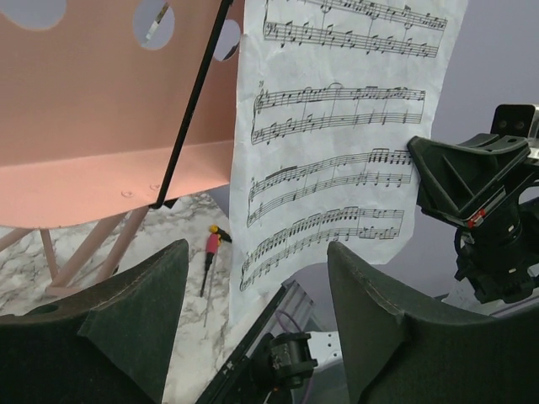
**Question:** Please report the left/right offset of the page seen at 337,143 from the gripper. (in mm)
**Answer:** right by 54 mm

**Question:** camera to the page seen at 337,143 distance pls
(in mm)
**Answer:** 241 mm

